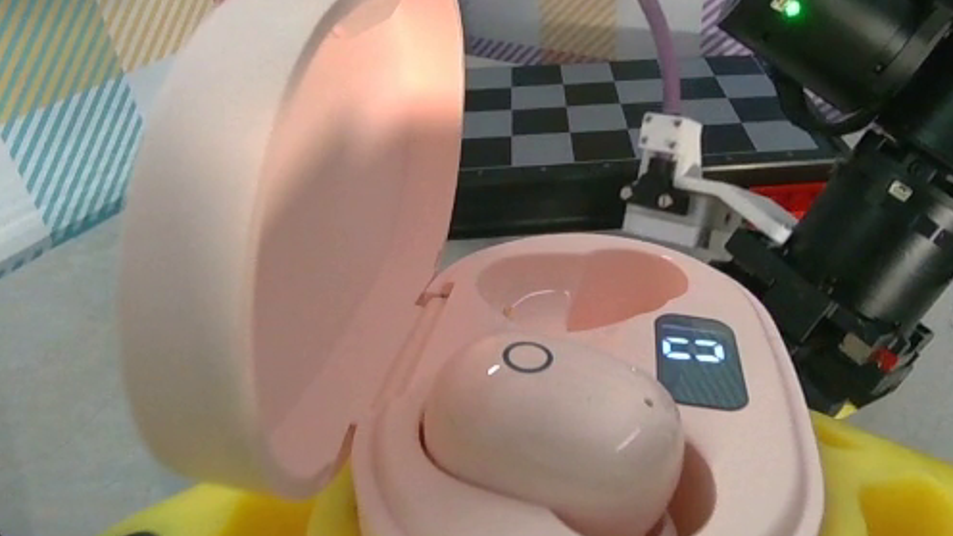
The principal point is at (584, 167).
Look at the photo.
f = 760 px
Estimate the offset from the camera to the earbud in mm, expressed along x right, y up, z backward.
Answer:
(-3, -20, -58)
